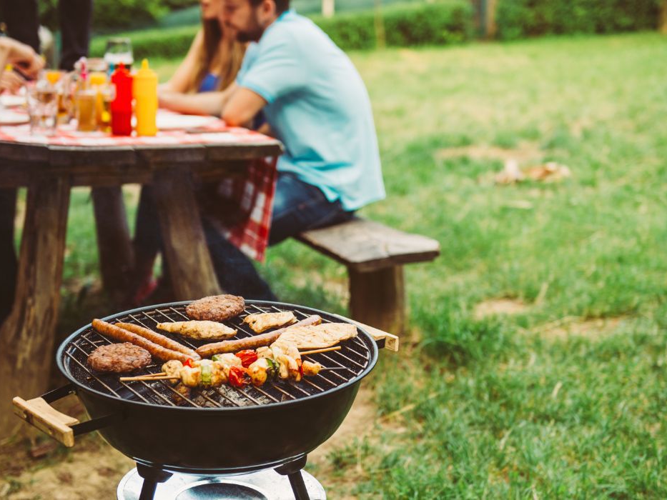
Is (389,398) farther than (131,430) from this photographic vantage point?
Yes

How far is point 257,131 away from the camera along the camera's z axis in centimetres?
398

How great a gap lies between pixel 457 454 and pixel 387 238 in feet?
3.53

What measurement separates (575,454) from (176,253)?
177 cm

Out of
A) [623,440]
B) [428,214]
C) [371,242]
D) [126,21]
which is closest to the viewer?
[623,440]

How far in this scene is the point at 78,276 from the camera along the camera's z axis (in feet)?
16.6

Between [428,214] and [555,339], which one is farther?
[428,214]

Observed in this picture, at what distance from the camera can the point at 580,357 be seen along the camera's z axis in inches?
144

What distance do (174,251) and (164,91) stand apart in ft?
4.02

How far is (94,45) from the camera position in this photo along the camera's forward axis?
1792cm

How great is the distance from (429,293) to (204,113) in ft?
5.13

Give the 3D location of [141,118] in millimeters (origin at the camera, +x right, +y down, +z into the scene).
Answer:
(-767, -526, 3168)

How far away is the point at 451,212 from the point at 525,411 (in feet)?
8.91

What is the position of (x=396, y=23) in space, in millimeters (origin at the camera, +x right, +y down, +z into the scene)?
(1444, -5191, 18137)

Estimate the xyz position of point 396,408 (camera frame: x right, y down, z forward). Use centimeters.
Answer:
(27, 67, 337)

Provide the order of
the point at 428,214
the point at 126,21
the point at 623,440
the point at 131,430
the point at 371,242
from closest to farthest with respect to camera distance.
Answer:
the point at 131,430 < the point at 623,440 < the point at 371,242 < the point at 428,214 < the point at 126,21

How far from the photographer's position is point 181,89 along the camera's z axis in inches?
192

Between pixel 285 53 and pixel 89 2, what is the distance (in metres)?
2.38

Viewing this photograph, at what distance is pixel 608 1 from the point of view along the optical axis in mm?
19186

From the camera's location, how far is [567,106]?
953 centimetres

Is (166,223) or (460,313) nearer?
(166,223)

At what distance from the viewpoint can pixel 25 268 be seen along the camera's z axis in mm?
3135

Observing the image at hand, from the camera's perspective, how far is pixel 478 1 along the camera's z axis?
63.8 ft
